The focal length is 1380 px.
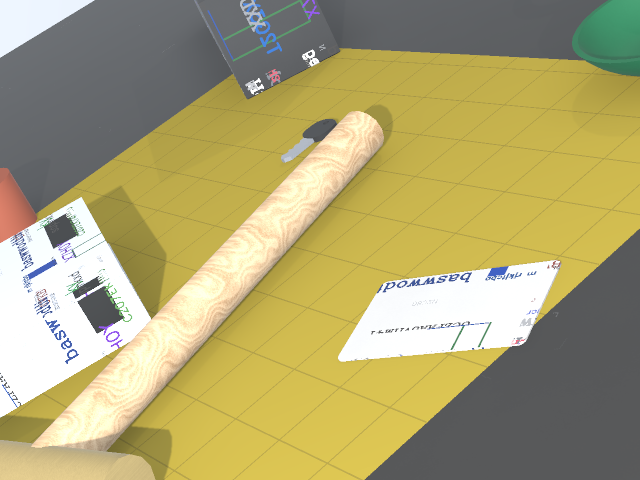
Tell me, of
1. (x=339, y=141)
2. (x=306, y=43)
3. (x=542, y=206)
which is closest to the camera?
(x=542, y=206)

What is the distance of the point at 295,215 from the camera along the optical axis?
2.190 feet

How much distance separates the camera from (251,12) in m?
0.866

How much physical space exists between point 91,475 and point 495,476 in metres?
0.159

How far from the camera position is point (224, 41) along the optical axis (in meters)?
0.869

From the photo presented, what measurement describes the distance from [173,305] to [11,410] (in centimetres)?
10.5

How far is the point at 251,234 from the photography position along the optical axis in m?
0.652

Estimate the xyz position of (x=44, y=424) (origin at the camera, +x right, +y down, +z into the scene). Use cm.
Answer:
(-12.7, 8.5, 63.3)

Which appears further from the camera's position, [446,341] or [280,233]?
[280,233]

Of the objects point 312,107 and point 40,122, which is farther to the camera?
point 40,122

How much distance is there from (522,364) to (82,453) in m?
0.175

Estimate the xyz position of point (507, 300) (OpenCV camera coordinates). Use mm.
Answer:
(75, 24, 551)

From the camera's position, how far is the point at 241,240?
0.649 metres

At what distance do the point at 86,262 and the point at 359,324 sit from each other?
168 mm

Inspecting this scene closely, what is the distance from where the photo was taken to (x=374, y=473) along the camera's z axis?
1.621ft

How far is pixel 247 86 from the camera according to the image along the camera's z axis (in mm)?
883

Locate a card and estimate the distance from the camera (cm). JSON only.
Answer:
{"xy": [452, 312], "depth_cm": 56.1}

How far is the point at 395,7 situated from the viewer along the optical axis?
0.916 meters
